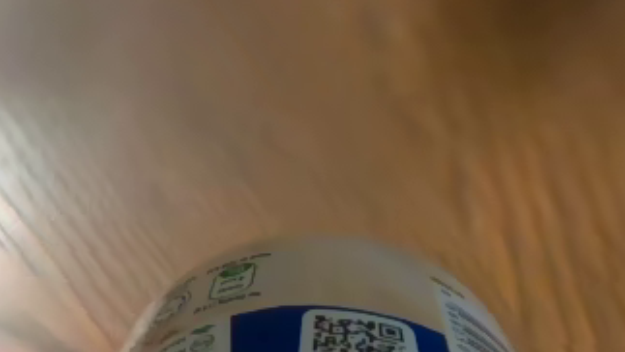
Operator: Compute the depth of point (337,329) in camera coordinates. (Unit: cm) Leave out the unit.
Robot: 7.4
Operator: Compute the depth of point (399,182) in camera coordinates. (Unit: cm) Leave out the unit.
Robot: 28.5
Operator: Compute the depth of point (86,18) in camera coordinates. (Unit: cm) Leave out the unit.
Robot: 24.4
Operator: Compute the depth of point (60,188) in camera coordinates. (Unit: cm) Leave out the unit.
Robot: 26.5
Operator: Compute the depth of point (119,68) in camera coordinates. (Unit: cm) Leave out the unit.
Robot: 25.2
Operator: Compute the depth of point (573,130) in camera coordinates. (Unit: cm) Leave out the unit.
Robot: 28.8
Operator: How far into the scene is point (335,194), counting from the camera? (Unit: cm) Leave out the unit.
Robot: 28.3
